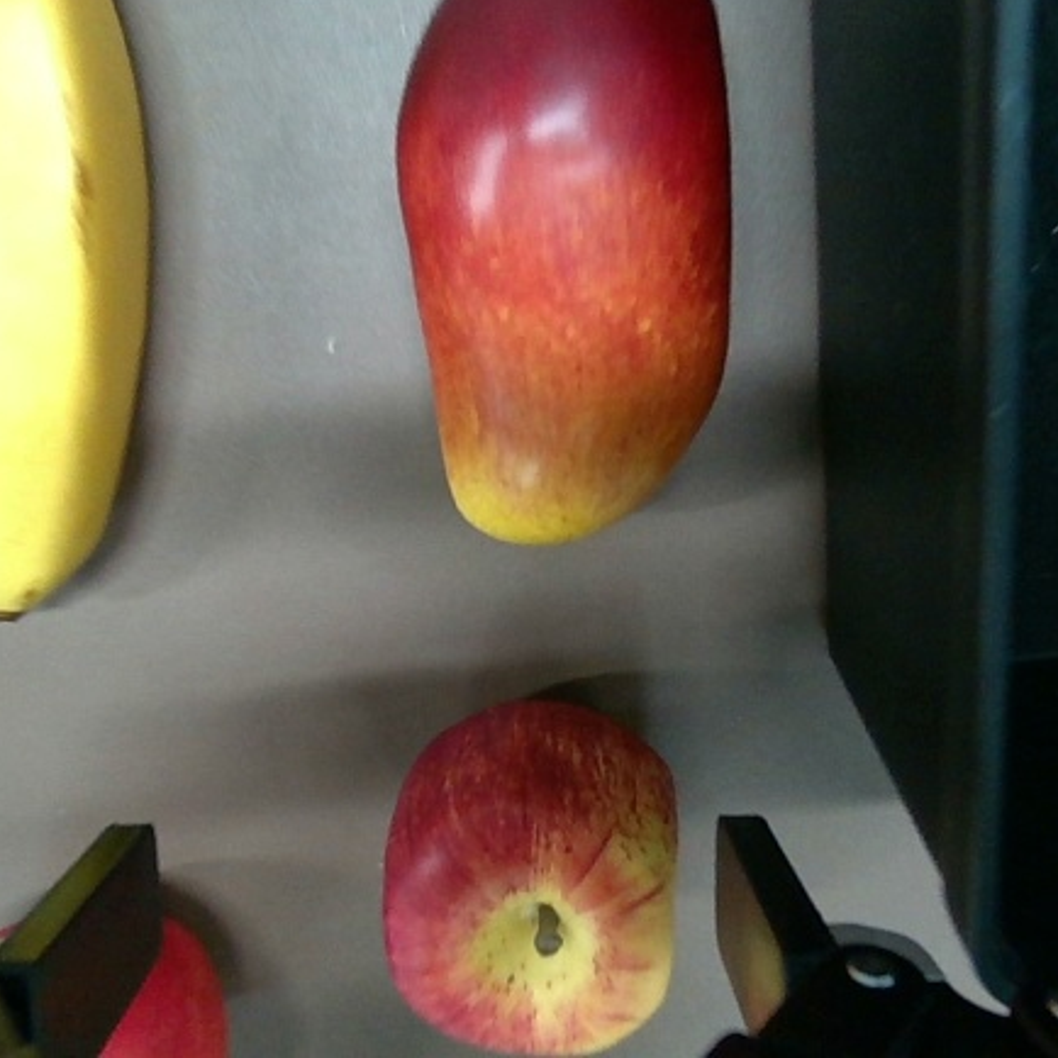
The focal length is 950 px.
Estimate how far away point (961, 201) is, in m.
0.127
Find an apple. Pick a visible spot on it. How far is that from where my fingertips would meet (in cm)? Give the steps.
Where the fingertips would meet: at (443, 840), depth: about 16.4 cm
Apple: at (535, 820), depth: about 19.2 cm
Forward = object depth - fingertip depth = 19.2 - 16.4 = 2.8 cm
Right of the fingertips: about 1.7 cm
Down from the fingertips: about 0.6 cm
Total distance = sqrt(forward^2 + right^2 + down^2) = sqrt(2.8^2 + 1.7^2 + 0.6^2) = 3.3 cm
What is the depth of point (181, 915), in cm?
25.8
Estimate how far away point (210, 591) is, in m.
0.234
